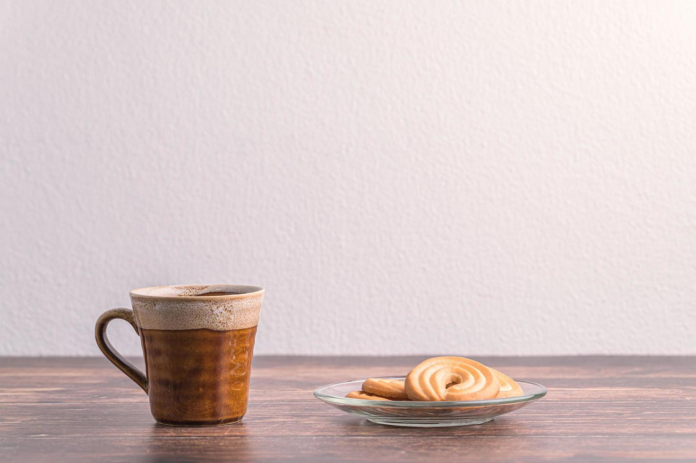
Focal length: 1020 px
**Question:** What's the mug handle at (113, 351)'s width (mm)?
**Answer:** approx. 27 mm

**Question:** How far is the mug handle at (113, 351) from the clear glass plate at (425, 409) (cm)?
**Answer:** approx. 21.0 cm

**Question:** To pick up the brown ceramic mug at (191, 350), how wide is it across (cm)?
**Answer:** approx. 9.1 cm

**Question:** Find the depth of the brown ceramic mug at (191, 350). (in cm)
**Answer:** approx. 63.6 cm

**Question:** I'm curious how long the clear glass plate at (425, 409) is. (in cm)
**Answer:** approx. 14.1 cm

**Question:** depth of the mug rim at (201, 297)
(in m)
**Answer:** approx. 0.634 m

